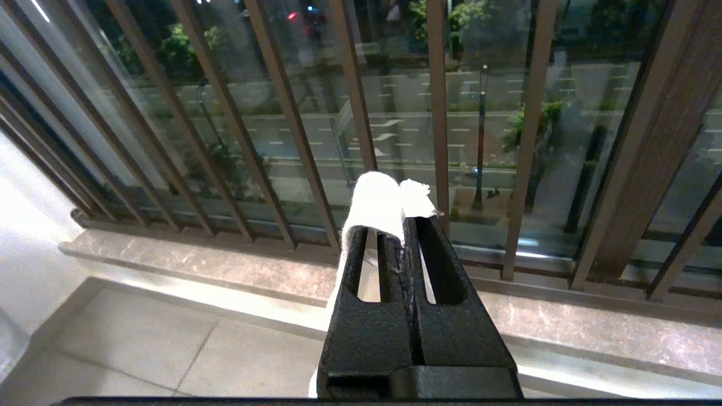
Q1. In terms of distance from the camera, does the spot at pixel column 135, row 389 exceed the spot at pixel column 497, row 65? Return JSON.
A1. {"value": true}

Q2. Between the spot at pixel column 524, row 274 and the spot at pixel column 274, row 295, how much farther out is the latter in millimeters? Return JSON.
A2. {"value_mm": 175}

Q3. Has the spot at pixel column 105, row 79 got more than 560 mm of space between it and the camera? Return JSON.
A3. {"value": true}

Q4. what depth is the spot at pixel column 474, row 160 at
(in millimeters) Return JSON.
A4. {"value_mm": 609}

